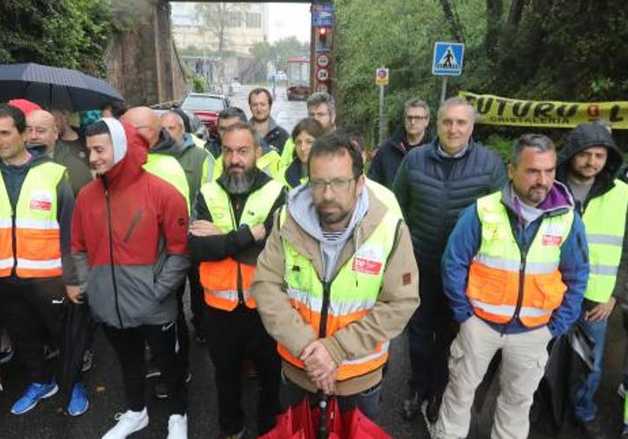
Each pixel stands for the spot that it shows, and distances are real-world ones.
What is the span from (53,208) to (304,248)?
6.52ft

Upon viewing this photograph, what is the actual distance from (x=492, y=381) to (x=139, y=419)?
2.37 metres

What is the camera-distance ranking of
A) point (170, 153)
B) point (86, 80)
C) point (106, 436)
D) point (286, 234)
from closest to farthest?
point (286, 234) → point (106, 436) → point (170, 153) → point (86, 80)

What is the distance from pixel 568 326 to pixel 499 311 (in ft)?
1.39

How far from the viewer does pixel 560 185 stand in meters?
2.64

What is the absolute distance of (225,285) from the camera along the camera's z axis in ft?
8.98

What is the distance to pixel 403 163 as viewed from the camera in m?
3.53

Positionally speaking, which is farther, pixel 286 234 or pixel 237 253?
pixel 237 253

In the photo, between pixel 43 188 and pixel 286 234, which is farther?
pixel 43 188

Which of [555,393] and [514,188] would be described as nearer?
[514,188]

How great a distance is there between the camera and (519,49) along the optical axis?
996 cm

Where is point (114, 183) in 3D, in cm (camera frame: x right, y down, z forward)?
(-117, -21, 277)

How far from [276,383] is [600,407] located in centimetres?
250

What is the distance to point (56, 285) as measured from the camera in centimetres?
328

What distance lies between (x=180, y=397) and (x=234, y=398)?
0.42 m

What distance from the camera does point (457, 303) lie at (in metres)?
2.77

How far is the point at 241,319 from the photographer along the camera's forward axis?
280 cm

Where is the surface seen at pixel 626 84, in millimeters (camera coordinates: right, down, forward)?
(4616, -1983, 7348)

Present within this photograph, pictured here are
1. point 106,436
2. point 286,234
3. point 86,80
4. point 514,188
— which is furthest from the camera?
point 86,80

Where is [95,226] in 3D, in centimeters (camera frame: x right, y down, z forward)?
(-131, 4, 282)

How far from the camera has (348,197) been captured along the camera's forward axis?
2100 mm

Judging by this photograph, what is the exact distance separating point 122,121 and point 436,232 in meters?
2.52

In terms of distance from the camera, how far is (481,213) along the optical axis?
266 cm
